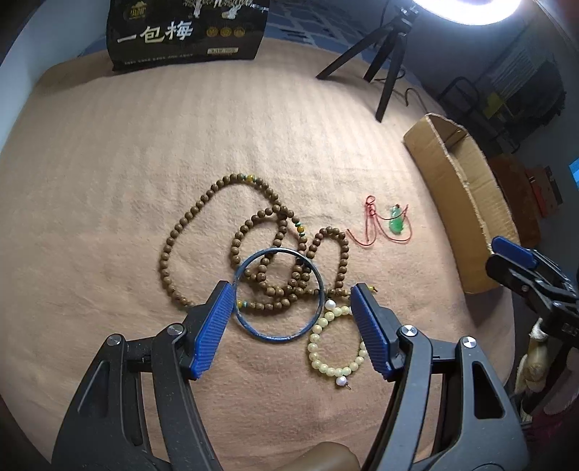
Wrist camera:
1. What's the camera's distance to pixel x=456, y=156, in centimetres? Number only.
33.3
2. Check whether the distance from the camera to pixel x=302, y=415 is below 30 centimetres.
yes
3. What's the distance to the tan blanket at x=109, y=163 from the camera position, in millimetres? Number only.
157
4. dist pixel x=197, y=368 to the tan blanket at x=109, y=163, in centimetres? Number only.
20.6
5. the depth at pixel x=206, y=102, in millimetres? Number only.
215
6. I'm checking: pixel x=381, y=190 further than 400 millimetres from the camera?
no
